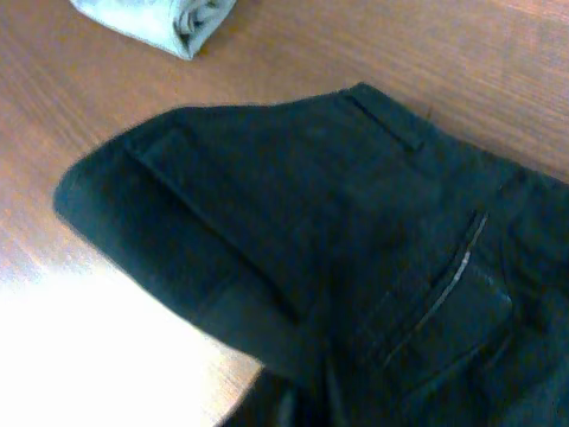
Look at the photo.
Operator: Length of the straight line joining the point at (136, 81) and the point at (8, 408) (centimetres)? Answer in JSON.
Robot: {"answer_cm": 31.5}
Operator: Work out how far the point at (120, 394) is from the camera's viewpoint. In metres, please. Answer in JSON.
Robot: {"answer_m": 0.311}
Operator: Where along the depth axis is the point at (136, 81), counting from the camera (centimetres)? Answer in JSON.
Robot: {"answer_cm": 39.2}
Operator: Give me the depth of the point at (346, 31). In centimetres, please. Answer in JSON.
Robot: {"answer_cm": 32.4}
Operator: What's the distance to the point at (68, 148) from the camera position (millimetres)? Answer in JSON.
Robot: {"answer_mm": 398}
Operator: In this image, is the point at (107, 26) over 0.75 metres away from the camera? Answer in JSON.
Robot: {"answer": false}
